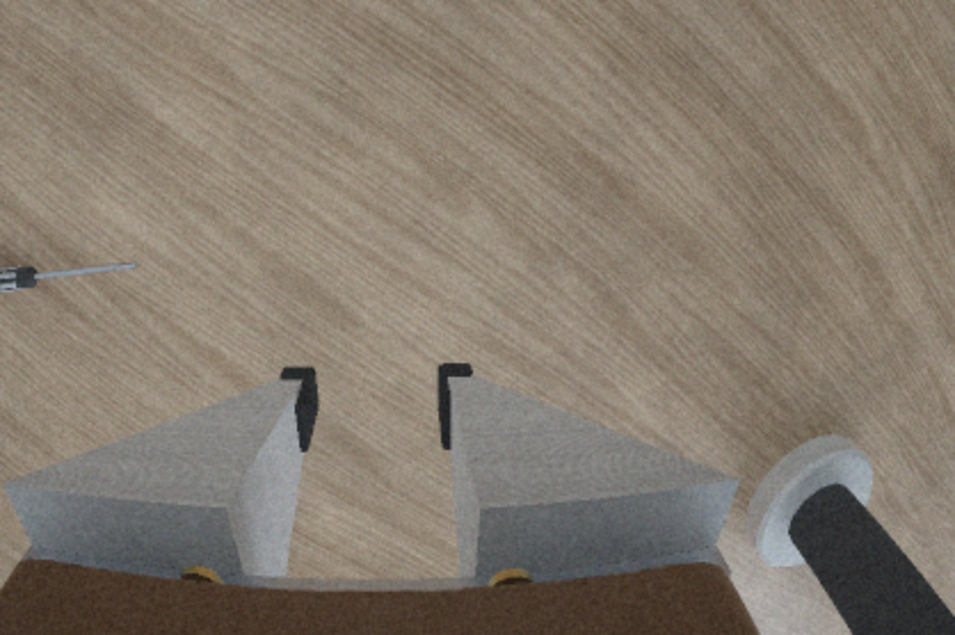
[INFO] approach-axis distance from the fingertips to the screwdriver near x=26, y=277: 12 cm
[INFO] forward reach from the gripper tips to the spot at pixel x=254, y=97: 13 cm
[INFO] lateral correction for the screwdriver near x=26, y=277: left
[INFO] distance, fingertips to the spot at pixel x=704, y=167: 19 cm
[INFO] fingertip move to the spot at pixel x=115, y=227: 12 cm left, 0 cm up and 13 cm forward
[INFO] the spot at pixel x=254, y=97 offset left or right of the gripper: 5 cm left
